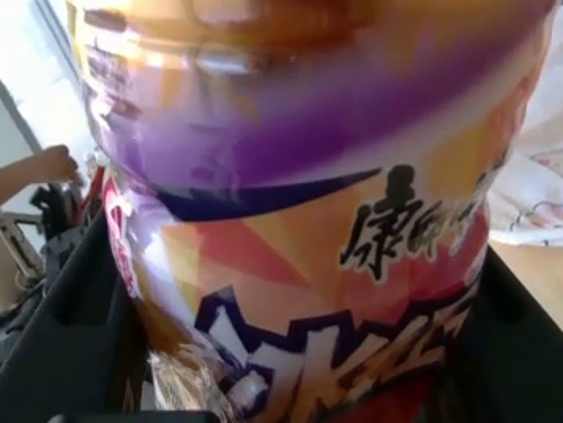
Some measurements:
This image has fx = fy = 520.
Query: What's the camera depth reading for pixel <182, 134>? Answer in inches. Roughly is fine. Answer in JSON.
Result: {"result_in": 2}
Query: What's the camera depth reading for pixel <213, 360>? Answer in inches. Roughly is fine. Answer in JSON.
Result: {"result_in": 3}
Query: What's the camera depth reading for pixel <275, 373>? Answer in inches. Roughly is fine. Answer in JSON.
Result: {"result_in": 3}
